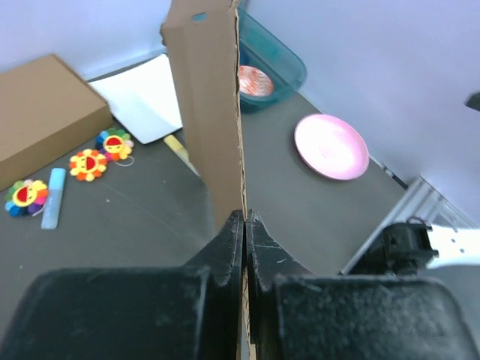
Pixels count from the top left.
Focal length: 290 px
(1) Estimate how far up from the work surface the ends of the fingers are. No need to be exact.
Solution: approx. 42cm
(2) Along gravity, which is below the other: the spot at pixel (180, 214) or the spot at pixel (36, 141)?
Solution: the spot at pixel (180, 214)
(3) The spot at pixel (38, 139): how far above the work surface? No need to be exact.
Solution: approx. 6cm
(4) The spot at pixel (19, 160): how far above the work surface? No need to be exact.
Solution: approx. 4cm
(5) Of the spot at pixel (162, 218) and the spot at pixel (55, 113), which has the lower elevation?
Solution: the spot at pixel (162, 218)
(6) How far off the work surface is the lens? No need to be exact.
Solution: approx. 56cm
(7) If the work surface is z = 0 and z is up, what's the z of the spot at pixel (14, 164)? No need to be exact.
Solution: approx. 4cm
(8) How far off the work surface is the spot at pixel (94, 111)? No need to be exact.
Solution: approx. 5cm
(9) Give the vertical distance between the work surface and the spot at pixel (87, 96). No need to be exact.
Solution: approx. 5cm
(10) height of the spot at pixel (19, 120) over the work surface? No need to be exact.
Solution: approx. 5cm
